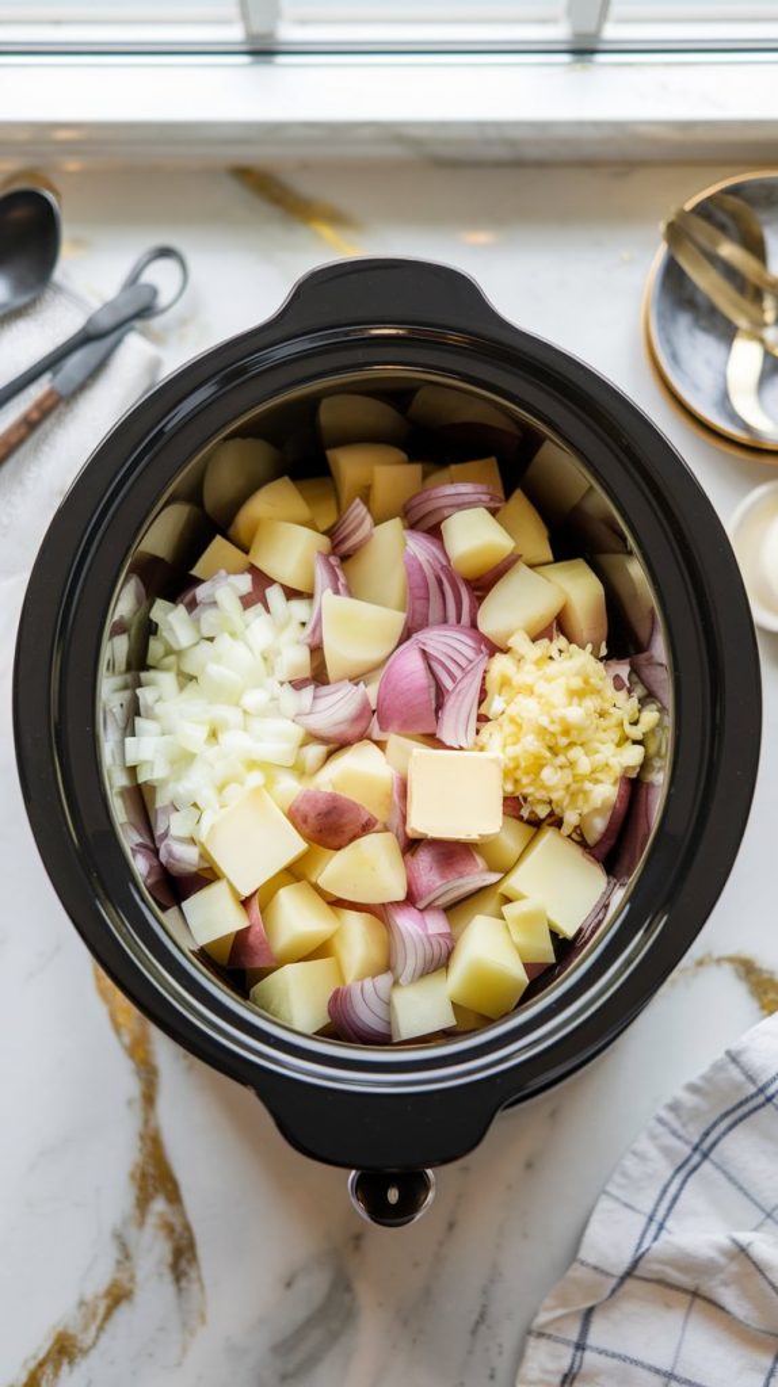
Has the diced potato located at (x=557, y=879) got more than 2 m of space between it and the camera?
No
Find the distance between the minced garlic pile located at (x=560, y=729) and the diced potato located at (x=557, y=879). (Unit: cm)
Just about 6.3 cm.
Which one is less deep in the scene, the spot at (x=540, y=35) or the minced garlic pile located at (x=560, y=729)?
The minced garlic pile located at (x=560, y=729) is closer.
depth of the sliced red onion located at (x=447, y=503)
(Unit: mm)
Around 833 mm.
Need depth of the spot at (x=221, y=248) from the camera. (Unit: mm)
935 mm from the camera.
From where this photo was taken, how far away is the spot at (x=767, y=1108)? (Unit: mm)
849 mm, roughly.
